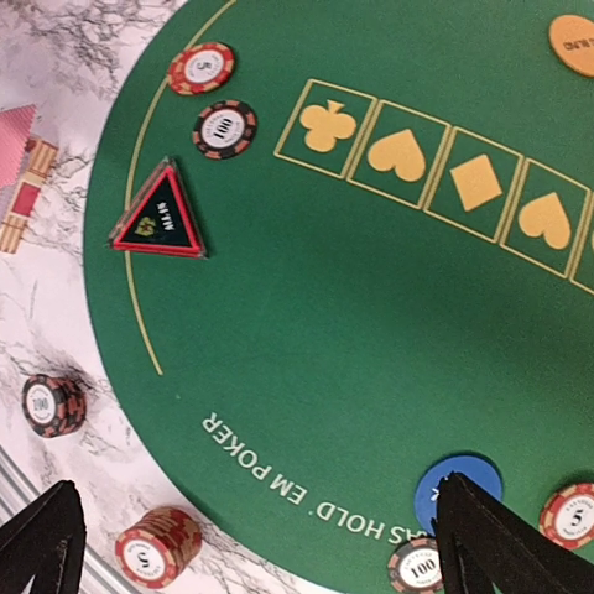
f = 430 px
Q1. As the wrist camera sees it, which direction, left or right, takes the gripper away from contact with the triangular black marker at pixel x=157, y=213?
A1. right

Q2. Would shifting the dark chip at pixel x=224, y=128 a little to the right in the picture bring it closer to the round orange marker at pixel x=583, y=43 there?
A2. yes

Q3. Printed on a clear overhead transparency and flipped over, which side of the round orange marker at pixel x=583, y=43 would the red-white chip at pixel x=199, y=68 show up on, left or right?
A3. right

